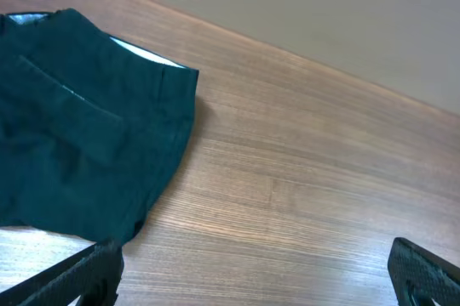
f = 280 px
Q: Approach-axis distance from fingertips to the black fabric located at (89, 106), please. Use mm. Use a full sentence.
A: The black fabric located at (89, 106) lies ahead of the gripper tips, along the gripper axis, by 257 millimetres.
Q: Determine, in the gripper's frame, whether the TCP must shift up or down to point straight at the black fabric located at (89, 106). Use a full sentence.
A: To aim directly at the black fabric located at (89, 106), the end effector must shift, in its own frame, down.
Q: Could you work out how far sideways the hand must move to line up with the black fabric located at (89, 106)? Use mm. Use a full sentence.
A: The side offset from the fingertips to the black fabric located at (89, 106) works out to 207 millimetres left.
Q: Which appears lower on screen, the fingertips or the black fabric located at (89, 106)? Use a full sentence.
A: In the shot, the fingertips appear lower than the black fabric located at (89, 106).
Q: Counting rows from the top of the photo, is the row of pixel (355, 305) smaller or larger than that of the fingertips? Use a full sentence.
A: The row number is larger for pixel (355, 305).
